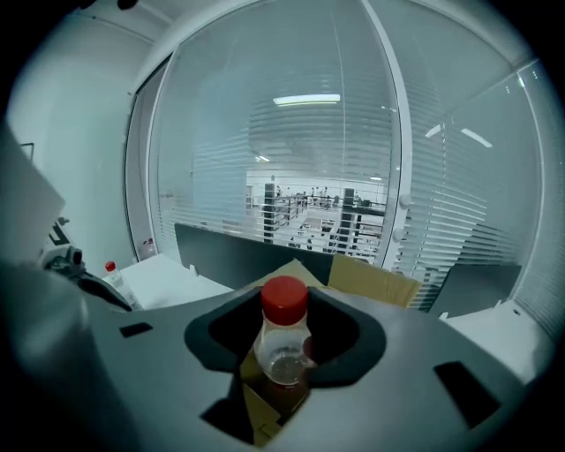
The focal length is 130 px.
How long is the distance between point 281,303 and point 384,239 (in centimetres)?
39.9

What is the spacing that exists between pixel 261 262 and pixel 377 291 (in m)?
0.334

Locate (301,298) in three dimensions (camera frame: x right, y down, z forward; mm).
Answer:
(12, 55, 85)

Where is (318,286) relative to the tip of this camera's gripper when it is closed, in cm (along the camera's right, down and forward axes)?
(8.6, 9.9, 17.8)

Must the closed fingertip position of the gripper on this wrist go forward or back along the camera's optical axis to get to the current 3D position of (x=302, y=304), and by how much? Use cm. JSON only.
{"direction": "back", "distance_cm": 2.2}

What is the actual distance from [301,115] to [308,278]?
468 mm

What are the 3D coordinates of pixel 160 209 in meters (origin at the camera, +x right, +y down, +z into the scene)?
(-0.790, -0.072, 0.665)

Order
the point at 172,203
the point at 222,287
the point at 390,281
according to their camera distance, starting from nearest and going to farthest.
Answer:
the point at 390,281 < the point at 222,287 < the point at 172,203

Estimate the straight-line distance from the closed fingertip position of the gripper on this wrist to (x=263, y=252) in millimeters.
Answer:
316

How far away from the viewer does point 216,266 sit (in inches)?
19.66

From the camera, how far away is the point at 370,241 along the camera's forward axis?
0.367 meters

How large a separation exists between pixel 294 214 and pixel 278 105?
14.64 inches

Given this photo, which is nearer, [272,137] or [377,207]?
[377,207]

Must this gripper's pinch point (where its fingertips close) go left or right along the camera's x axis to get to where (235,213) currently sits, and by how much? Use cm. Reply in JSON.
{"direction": "left", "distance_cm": 18.7}

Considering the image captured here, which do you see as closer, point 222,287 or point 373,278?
point 373,278

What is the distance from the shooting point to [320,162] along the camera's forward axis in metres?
0.369

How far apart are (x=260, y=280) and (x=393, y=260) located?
37.4 cm

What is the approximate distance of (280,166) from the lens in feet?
1.352

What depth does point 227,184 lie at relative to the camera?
493 millimetres

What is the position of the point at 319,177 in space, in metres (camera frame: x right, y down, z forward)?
(0.105, -0.131, 0.380)

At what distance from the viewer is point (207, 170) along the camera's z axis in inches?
19.92

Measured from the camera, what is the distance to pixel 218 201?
52.2 cm

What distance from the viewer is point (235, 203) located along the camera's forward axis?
50.0 cm

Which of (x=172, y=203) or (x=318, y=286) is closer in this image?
(x=318, y=286)

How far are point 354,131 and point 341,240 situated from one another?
328 mm

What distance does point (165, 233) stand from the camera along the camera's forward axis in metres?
0.679

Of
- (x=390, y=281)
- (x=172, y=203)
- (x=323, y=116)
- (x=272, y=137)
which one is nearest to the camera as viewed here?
(x=390, y=281)
